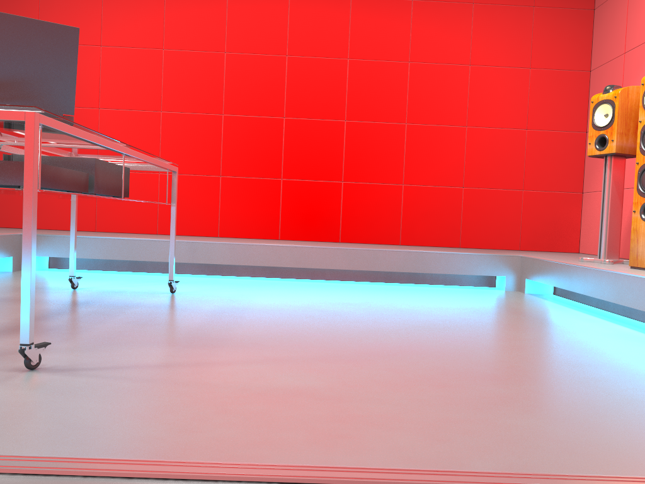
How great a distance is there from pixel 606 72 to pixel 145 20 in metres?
3.67

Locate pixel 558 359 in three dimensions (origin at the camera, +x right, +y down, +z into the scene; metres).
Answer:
(0.79, 0.39, 1.87)

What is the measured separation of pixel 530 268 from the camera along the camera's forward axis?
12.0 feet

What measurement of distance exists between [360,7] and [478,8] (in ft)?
3.16

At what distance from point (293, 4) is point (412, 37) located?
1004mm

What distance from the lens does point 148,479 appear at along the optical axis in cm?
38

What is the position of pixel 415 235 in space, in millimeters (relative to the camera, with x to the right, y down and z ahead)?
(768, -55, 4620)

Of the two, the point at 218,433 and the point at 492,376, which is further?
the point at 492,376

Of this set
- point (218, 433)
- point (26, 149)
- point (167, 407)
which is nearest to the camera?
point (218, 433)

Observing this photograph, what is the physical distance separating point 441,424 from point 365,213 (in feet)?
11.3

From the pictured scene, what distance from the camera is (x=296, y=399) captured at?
1.34 m

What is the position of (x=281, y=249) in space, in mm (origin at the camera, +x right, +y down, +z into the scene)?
(-281, 54, 3801)

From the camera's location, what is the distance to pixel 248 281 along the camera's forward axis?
3.73 m

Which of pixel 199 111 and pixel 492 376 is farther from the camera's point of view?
pixel 199 111

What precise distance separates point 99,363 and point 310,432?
2.44 feet

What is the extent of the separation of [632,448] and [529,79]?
402 centimetres

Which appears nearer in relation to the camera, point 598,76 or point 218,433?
point 218,433

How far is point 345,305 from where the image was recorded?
2866 millimetres

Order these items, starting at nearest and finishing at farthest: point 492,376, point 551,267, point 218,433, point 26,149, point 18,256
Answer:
point 218,433
point 26,149
point 492,376
point 551,267
point 18,256

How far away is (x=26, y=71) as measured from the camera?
5.39 ft

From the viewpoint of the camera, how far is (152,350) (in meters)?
1.75

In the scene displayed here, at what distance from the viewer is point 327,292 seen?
3332 mm

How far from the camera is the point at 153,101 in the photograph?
453 cm
